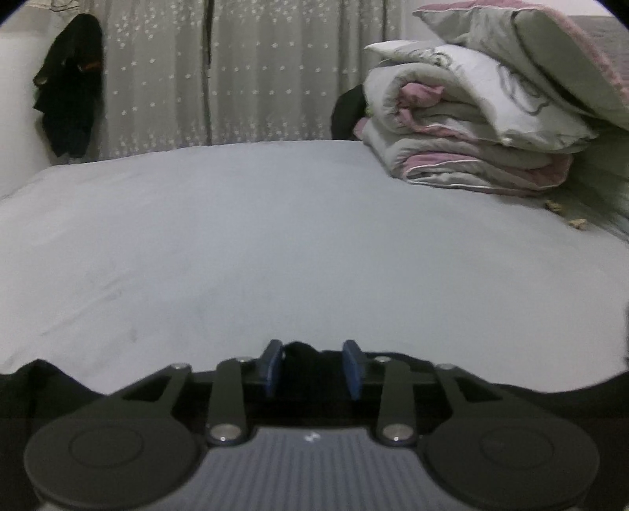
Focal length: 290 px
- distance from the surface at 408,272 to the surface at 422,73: 47.5 centimeters
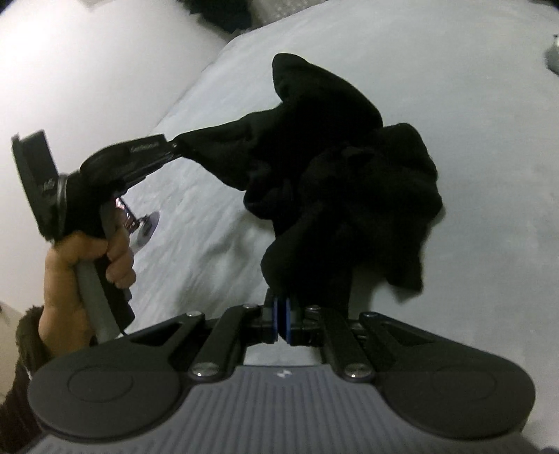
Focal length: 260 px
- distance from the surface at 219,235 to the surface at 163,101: 205.0 centimeters
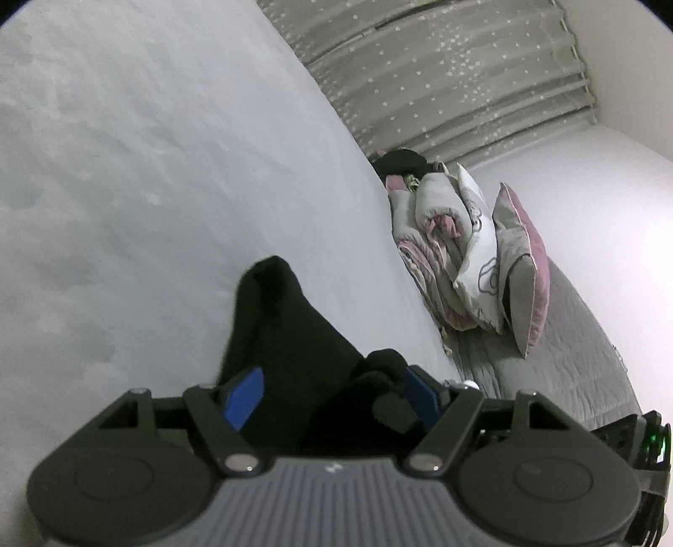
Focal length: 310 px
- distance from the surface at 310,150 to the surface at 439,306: 74.9 centimeters
